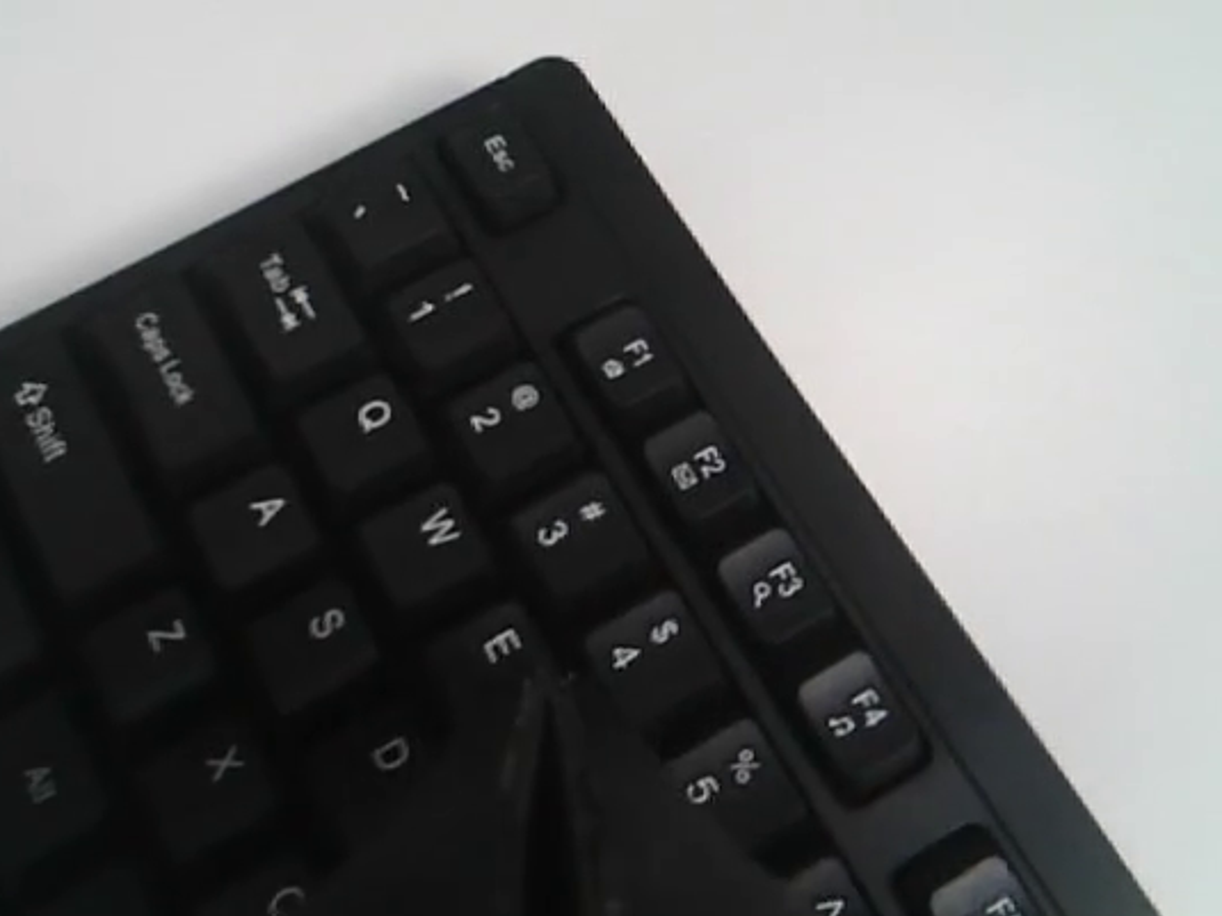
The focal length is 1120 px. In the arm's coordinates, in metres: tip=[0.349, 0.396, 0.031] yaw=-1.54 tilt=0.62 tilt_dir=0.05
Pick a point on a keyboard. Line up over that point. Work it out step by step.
Keyboard: at (163, 565)
Spot straight below the gripper: (540, 816)
Error right in the image ≈ -0.051 m
Error up in the image ≈ 0.033 m
Image right, in the arm's axes = (cos(yaw), sin(yaw)) = (cos(-1.54), sin(-1.54)) = (0.031, -1.000)
Image up, in the arm's axes = (-sin(yaw), cos(yaw)) = (1.000, 0.031)
Move = error right × image right + error up × image up = -0.051 × (0.031, -1.000) + 0.033 × (1.000, 0.031) = (0.031, 0.052) m
Goal = tip + move = (0.349, 0.396) + (0.031, 0.052) = (0.380, 0.448) m
Length of the move = √(0.031² + 0.052²) = 0.061 m
Lined up already (within 0.02 m)? 0.061 ≥ 0.02, so no
